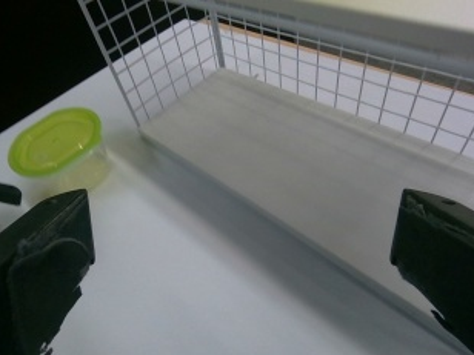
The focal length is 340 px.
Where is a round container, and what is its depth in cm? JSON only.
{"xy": [56, 155], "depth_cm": 34.1}
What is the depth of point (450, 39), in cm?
11.0
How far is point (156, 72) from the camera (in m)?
0.517
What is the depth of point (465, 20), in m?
0.109
